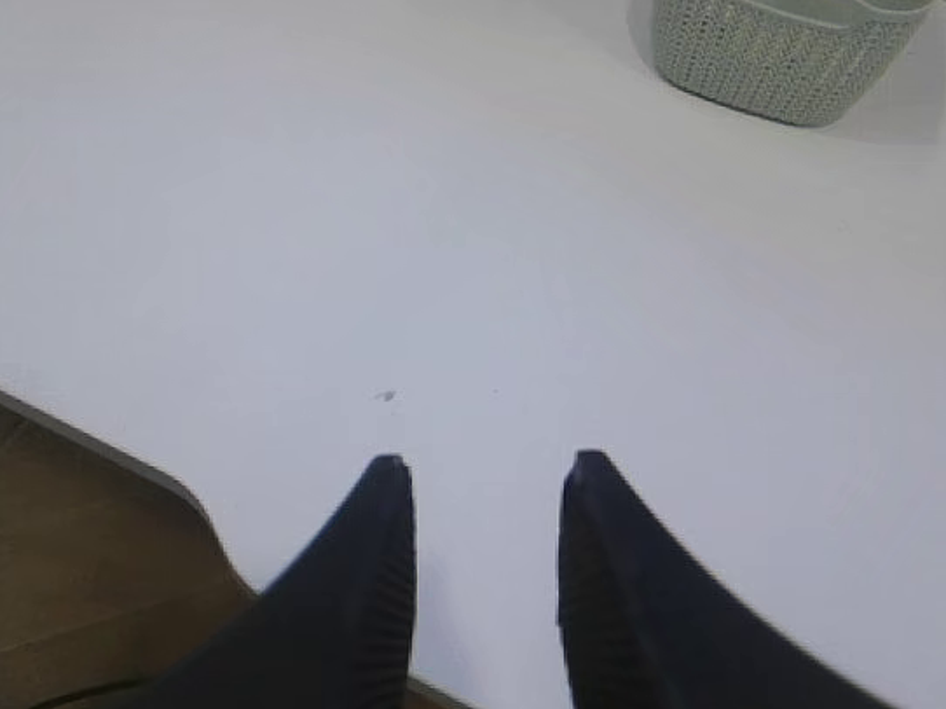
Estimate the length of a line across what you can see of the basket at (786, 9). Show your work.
Actual size ≈ 14.2 cm
Opposite edges: (655, 19), (922, 19)
Size in pixels = 922 - 655 = 267 px
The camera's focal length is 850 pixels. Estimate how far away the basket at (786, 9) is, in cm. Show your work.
Distance = focal length * actual size / size in pixels = 850 * 14.2 / 267 = 45.2 cm
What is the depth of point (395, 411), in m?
0.371
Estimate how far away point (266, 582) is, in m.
0.322
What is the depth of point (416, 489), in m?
0.351
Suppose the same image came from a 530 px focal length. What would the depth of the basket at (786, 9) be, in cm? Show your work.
Distance = focal length * actual size / size in pixels = 530 * 14.2 / 267 = 28.2 cm
